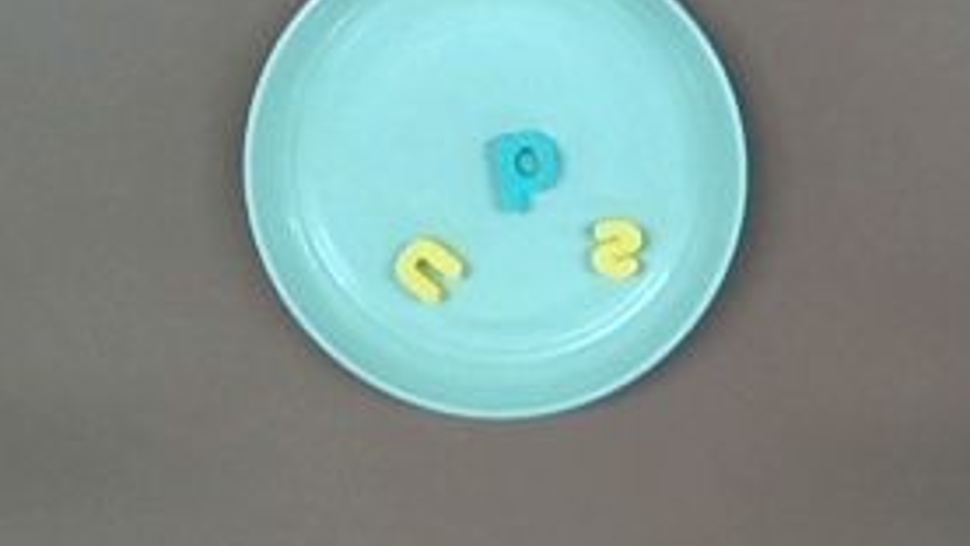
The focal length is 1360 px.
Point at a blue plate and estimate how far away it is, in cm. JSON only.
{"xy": [492, 169], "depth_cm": 55.4}
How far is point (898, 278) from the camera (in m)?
0.564
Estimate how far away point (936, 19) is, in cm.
54.8
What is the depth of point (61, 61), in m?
0.557
